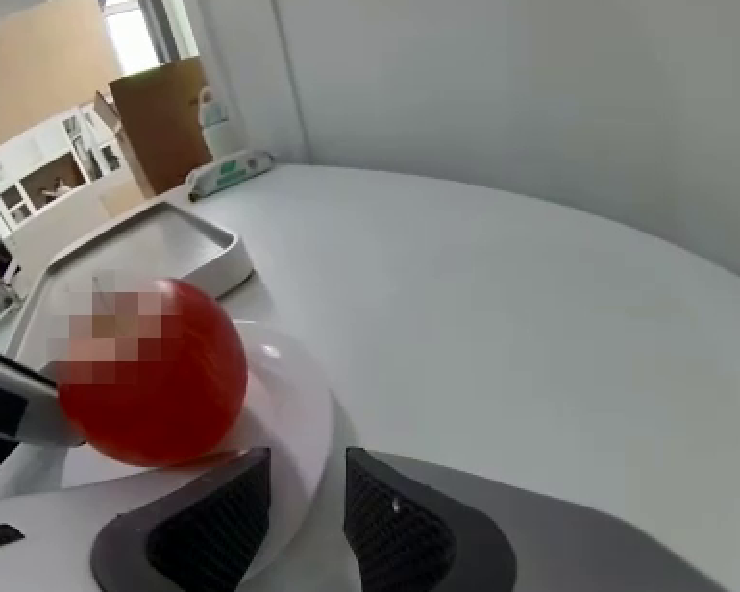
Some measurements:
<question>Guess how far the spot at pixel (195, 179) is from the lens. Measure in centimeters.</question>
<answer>Roughly 48.4 cm from the viewpoint.</answer>
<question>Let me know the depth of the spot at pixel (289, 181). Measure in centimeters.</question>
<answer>Looks like 48.2 cm.</answer>
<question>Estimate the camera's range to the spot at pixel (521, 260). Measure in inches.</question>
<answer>I'd say 8.9 in.</answer>
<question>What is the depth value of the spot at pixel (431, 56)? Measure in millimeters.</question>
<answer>Close to 396 mm.</answer>
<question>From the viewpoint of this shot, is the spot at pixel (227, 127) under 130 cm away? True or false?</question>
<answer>True.</answer>
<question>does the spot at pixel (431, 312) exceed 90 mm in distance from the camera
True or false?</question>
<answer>True.</answer>
